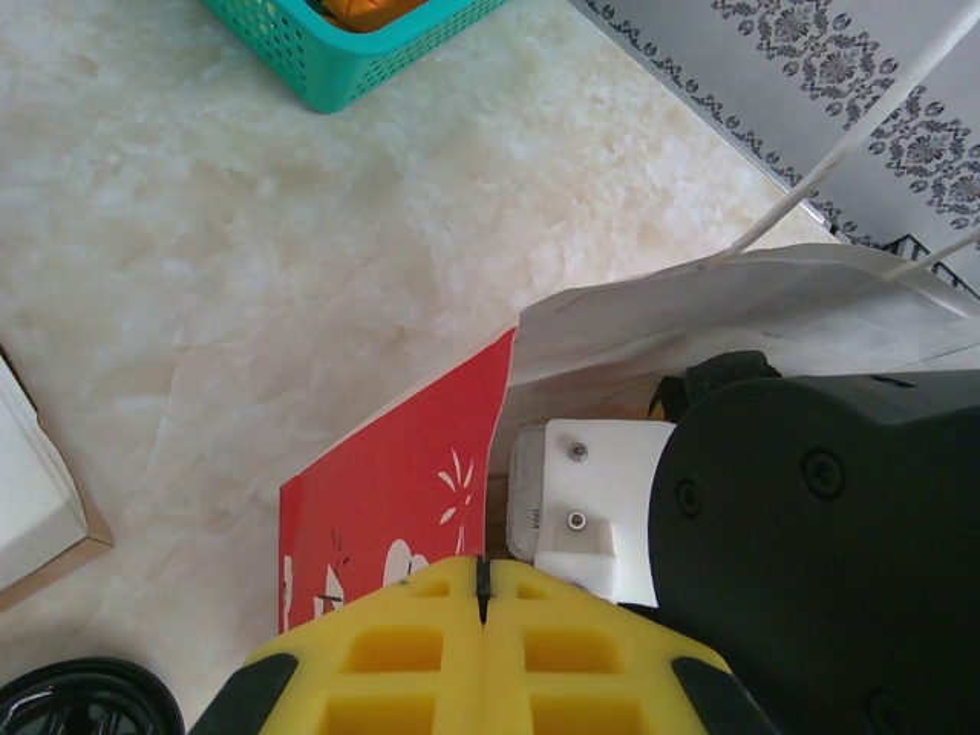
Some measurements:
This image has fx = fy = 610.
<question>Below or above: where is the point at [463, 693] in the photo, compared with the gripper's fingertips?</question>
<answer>The point at [463, 693] appears below the gripper's fingertips in the photo.</answer>
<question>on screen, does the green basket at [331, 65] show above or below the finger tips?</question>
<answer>In the picture, the green basket at [331, 65] is above the finger tips.</answer>
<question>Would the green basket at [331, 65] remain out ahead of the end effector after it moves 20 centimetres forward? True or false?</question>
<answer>True</answer>
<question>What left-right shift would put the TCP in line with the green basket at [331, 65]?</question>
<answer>Something like 92 millimetres left.</answer>
